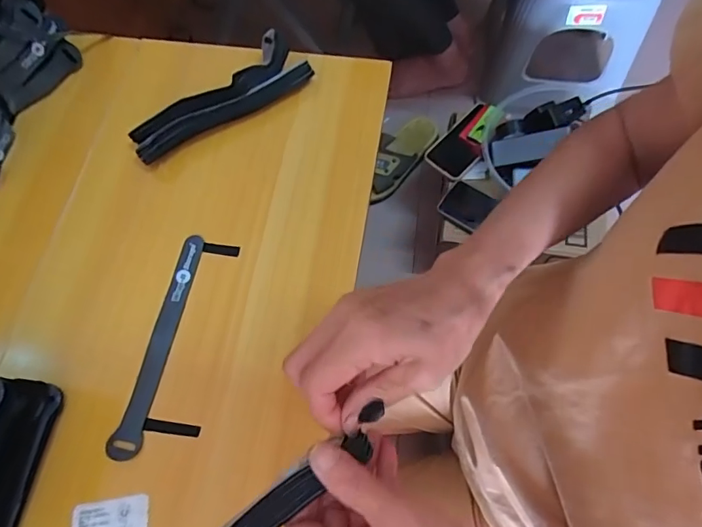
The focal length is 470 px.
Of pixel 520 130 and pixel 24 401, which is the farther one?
pixel 520 130

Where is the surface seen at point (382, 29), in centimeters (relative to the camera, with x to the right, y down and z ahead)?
(6.9, -51.0, 101.8)

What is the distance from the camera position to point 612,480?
244mm

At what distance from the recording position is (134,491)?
0.367 metres

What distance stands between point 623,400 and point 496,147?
611 mm

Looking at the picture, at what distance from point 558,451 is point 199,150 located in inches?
16.52

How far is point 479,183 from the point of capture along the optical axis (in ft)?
2.741

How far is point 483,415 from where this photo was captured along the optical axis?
362mm

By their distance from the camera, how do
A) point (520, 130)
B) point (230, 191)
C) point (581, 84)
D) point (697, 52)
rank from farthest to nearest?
point (581, 84)
point (520, 130)
point (230, 191)
point (697, 52)

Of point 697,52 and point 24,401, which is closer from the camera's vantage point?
point 697,52

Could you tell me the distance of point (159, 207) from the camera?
1.586 ft

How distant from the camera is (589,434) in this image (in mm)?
262

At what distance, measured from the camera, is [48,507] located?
15.21 inches

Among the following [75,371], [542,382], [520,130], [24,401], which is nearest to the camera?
[542,382]

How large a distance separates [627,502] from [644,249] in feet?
0.420

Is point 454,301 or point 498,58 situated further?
point 498,58

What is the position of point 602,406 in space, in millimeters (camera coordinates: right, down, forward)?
(136, 77, 253)

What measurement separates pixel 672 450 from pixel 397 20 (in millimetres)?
979

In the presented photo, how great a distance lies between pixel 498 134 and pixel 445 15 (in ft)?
1.152

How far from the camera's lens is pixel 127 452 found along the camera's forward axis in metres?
0.377

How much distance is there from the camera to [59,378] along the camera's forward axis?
0.427 m

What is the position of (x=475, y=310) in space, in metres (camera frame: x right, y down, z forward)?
(0.068, 0.026, 0.254)

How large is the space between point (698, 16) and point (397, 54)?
940mm
